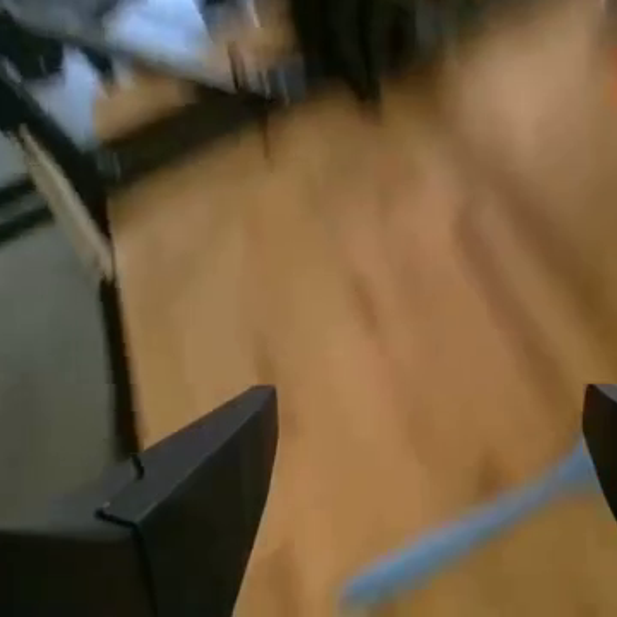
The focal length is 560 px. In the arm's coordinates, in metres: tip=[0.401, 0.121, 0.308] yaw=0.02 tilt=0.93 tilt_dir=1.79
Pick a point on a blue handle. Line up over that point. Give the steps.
Blue handle: at (480, 513)
Going straight down, the gripper lands at: (521, 571)
Gap right in the picture ≈ -0.023 m
Gap up in the picture ≈ 0.037 m
Picture right, in the arm's axes = (cos(yaw), sin(yaw)) = (cos(0.02), sin(0.02)) = (1.000, 0.020)
Picture up, in the arm's axes = (-sin(yaw), cos(yaw)) = (-0.020, 1.000)
Move = gap right × picture right + gap up × picture up = -0.023 × (1.000, 0.020) + 0.037 × (-0.020, 1.000) = (-0.024, 0.037) m
Target = tip + move = (0.401, 0.121) + (-0.024, 0.037) = (0.377, 0.158) m
Distance to move = √((-0.024)² + 0.037²) = 0.044 m
Lined up to begin with (within 0.02 m)? 0.044 ≥ 0.02, so no
